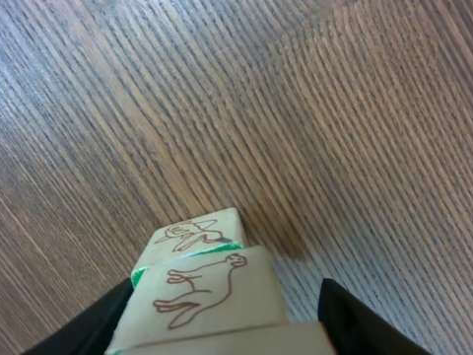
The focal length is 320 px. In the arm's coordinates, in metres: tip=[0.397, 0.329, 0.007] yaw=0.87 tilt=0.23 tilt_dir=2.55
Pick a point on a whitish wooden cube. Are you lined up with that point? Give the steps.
Whitish wooden cube: pixel (204, 295)
Going straight down, the gripper lands at: (231, 264)
Error right in the picture: about -0.005 m
Error up in the picture: about 0.013 m (measured parallel to the ground, though from here the point appears below the landing spot)
Picture right, in the arm's axes = (cos(yaw), sin(yaw)) = (cos(0.87), sin(0.87)) = (0.645, 0.764)
Picture up, in the arm's axes = (-sin(yaw), cos(yaw)) = (-0.764, 0.645)
Move = error right * picture right + error up * picture up = -0.005 * (0.645, 0.764) + 0.013 * (-0.764, 0.645) = (-0.013, 0.005) m
New position = tip + move = (0.397, 0.329) + (-0.013, 0.005) = (0.384, 0.334) m
Length of the move = sqrt((-0.013)^2 + 0.005^2) = 0.014 m
Lined up (within 0.02 m)? 0.014 < 0.02, so yes
